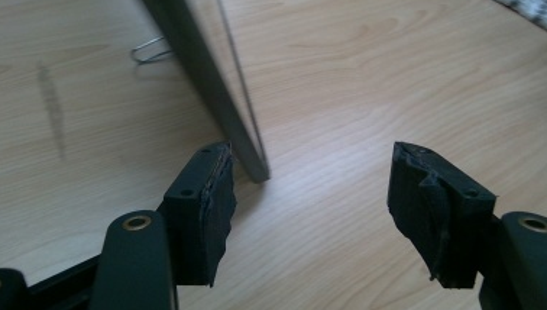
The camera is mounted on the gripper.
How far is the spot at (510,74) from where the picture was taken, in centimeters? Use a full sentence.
The photo places the spot at (510,74) at a depth of 34.3 cm.

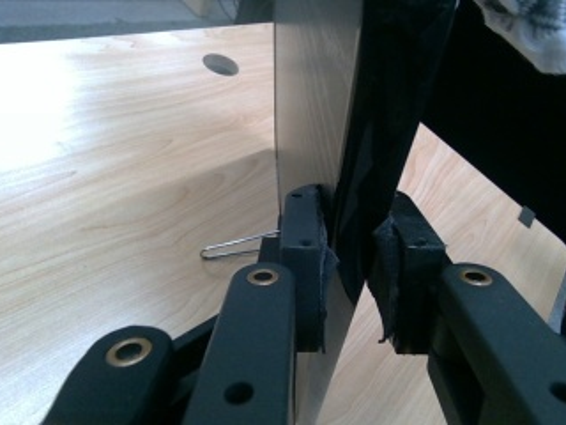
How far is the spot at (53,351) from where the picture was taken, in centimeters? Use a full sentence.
The photo places the spot at (53,351) at a depth of 25.2 cm.

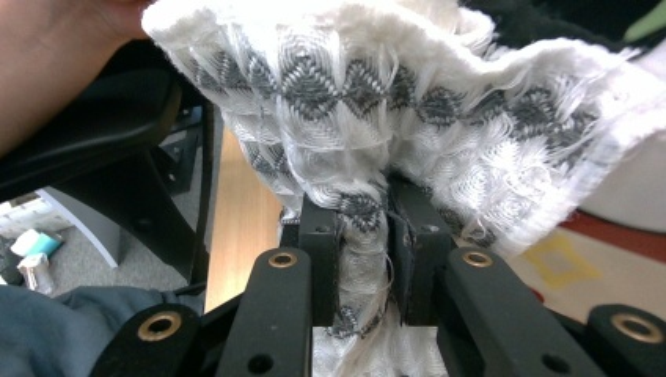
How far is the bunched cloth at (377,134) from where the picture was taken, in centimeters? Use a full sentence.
The photo places the bunched cloth at (377,134) at a depth of 8.0 cm.

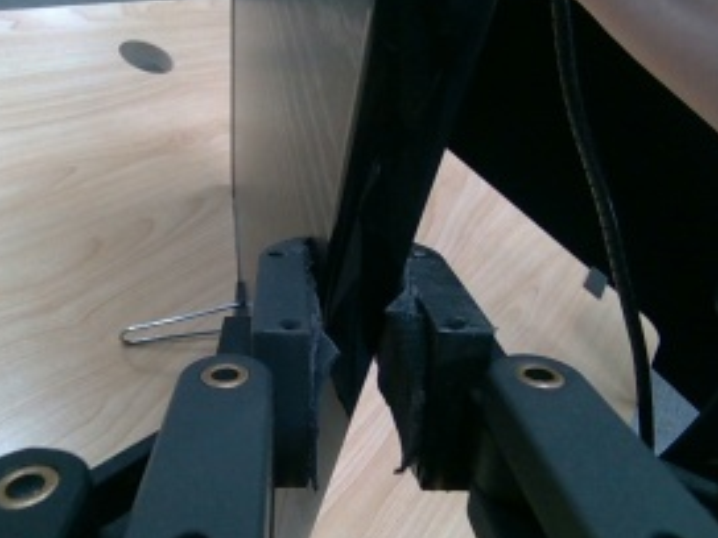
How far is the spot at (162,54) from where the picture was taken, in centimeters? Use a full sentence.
The photo places the spot at (162,54) at a depth of 51.7 cm.

